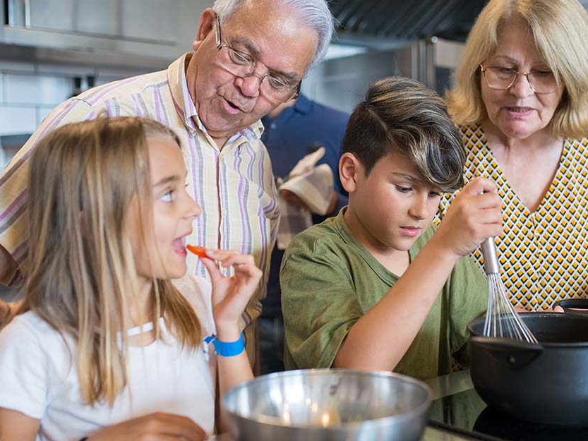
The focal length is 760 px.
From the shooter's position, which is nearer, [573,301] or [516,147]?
[573,301]

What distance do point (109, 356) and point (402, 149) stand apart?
554mm

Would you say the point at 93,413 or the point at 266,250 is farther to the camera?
the point at 266,250

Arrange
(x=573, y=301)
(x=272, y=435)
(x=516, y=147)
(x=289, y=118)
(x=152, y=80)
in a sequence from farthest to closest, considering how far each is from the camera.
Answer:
1. (x=289, y=118)
2. (x=516, y=147)
3. (x=152, y=80)
4. (x=573, y=301)
5. (x=272, y=435)

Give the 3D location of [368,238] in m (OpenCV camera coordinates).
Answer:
(0.13, 0.03, 1.29)

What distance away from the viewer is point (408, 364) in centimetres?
125

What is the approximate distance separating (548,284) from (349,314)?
61cm

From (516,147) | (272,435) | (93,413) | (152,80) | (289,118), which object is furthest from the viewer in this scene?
(289,118)

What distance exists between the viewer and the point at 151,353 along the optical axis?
3.44ft

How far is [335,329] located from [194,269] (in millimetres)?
325

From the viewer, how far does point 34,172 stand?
103 centimetres

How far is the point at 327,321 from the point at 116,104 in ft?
1.72

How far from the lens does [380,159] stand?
125cm

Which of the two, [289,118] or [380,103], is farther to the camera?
[289,118]

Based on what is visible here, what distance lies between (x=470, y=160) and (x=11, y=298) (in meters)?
1.70

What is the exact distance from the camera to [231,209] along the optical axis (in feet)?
4.61

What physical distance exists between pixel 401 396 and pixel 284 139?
1.73m

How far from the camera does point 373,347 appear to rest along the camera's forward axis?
1042 mm

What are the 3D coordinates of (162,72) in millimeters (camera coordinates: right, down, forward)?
(-247, -279, 1440)

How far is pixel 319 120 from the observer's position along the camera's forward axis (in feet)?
7.73

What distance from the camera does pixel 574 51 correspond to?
1.48 m

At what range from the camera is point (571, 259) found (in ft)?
5.14

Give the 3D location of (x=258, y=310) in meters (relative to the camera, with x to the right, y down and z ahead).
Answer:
(-0.07, 0.17, 1.45)
